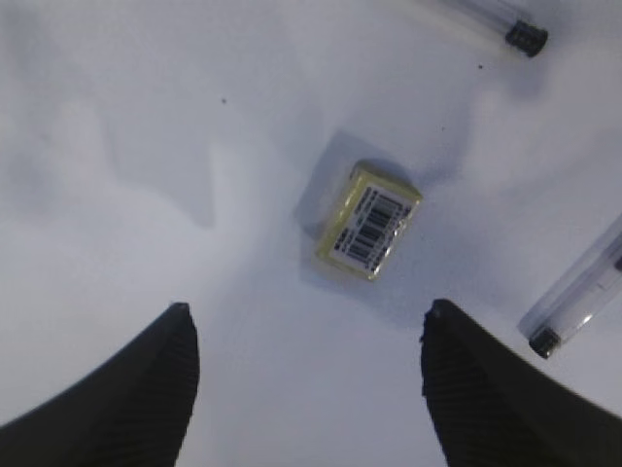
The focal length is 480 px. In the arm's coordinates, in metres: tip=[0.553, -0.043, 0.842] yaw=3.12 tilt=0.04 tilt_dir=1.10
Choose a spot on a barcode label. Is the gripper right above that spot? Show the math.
Barcode label: pixel (369, 232)
Spot straight below the gripper: (308, 232)
Gap right in the picture ≈ 0.020 m
Gap up in the picture ≈ 0.006 m
Picture right, in the arm's axes = (cos(yaw), sin(yaw)) = (cos(3.12), sin(3.12)) = (-1.000, 0.022)
Picture up, in the arm's axes = (-sin(yaw), cos(yaw)) = (-0.022, -1.000)
Move = gap right × picture right + gap up × picture up = 0.020 × (-1.000, 0.022) + 0.006 × (-0.022, -1.000) = (-0.020, -0.006) m
Goal = tip + move = (0.553, -0.043) + (-0.020, -0.006) = (0.533, -0.049) m
Length of the move = √((-0.020)² + (-0.006)²) = 0.021 m
Lined up (within 0.02 m)? 0.021 ≥ 0.02, so no
